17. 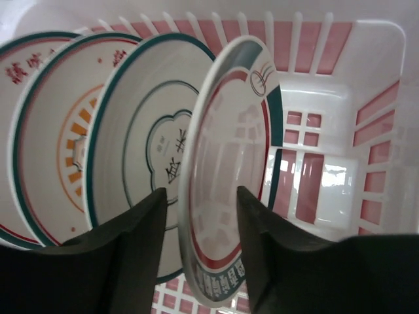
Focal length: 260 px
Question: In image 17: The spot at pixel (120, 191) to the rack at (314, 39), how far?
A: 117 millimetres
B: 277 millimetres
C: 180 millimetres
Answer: C

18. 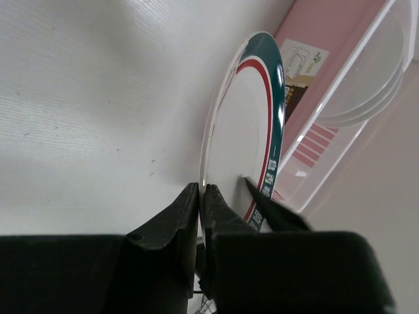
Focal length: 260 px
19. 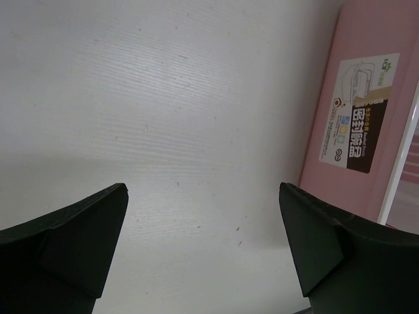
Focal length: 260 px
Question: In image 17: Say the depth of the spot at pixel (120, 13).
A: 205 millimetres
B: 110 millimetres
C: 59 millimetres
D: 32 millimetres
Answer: A

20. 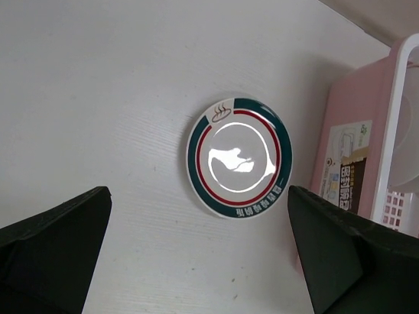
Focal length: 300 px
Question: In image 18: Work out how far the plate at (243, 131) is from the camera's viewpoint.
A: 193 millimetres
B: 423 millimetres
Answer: A

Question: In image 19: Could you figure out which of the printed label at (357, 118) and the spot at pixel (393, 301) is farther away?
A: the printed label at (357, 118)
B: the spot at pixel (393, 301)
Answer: A

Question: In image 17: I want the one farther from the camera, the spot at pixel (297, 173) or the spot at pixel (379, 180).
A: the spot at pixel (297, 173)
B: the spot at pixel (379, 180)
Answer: A

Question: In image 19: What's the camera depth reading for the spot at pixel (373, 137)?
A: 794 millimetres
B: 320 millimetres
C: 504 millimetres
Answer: B

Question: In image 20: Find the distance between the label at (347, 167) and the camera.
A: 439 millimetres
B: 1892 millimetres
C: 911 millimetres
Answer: A

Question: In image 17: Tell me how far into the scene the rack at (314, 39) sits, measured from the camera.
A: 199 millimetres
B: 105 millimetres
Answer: A

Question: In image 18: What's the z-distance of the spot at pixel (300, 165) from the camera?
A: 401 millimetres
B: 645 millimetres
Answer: B

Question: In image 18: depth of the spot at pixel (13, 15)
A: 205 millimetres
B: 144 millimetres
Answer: A

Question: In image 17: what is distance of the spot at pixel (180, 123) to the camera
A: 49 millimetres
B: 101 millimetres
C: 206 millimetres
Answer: C

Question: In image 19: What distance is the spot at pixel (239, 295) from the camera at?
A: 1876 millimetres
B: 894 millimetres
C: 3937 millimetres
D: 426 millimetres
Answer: D

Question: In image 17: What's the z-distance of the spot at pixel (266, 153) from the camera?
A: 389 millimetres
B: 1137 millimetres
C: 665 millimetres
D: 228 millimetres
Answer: D

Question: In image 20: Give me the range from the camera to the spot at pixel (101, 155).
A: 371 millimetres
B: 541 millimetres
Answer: A

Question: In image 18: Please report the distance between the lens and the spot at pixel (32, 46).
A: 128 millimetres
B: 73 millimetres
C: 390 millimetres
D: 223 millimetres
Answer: D

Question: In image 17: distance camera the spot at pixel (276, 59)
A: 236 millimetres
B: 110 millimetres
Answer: A

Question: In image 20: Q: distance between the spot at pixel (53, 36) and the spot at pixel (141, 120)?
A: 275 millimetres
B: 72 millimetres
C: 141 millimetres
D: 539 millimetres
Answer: C

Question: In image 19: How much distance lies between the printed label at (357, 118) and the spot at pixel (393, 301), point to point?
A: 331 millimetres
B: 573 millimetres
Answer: A

